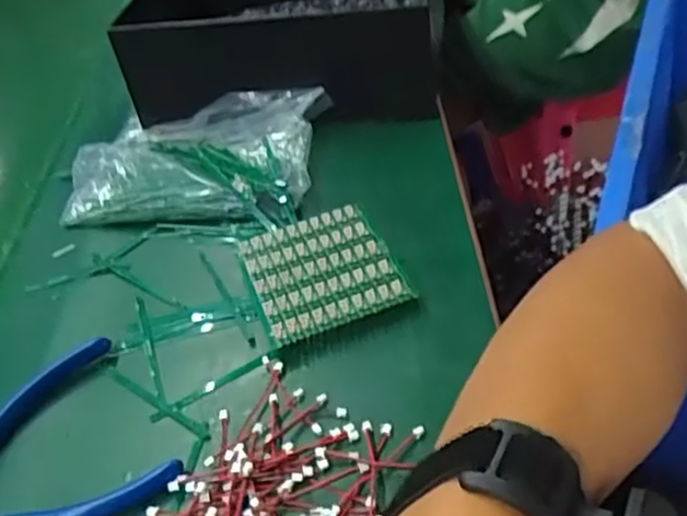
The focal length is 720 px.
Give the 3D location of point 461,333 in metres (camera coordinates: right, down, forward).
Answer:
(0.061, 0.039, 0.373)

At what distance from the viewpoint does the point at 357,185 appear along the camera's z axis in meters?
0.527

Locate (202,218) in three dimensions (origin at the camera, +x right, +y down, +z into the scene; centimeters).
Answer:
(-9.3, -2.6, 47.6)

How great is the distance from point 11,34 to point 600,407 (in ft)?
4.062

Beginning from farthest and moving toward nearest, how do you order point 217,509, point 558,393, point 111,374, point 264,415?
point 111,374, point 264,415, point 217,509, point 558,393

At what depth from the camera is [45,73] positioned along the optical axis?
1270mm

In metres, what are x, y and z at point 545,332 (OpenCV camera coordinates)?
(0.080, 0.030, 0.286)

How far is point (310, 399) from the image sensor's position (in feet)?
1.162

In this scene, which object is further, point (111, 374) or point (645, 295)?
point (111, 374)

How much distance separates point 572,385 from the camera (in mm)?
275

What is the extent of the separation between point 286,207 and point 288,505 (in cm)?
20.4

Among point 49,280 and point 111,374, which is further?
point 49,280

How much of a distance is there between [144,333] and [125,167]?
0.142 meters

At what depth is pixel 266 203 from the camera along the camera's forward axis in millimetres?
461

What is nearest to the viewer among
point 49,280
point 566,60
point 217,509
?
point 217,509

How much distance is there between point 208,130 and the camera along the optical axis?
55.1 cm

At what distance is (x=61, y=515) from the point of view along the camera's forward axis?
0.318 meters

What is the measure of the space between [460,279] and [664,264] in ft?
0.408

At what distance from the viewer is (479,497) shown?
0.219 m

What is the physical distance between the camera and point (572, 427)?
0.272m

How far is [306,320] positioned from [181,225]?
144 millimetres

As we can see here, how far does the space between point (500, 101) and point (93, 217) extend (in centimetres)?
69.1

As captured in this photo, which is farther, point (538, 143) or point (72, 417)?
point (538, 143)
